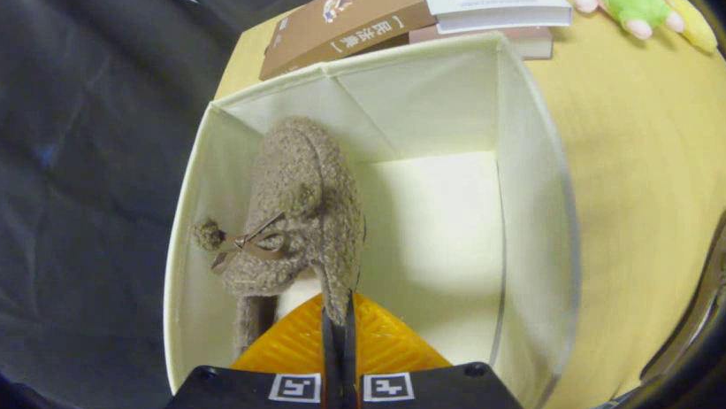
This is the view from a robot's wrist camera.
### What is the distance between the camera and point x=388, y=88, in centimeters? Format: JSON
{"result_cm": 15.7}

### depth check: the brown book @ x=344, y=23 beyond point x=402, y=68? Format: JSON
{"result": true}

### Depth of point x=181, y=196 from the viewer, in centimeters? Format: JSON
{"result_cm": 16.0}

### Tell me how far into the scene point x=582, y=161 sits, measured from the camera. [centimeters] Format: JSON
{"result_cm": 22.3}

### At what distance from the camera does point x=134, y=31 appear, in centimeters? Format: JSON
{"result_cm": 39.2}

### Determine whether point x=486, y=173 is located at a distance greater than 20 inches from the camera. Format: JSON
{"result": false}

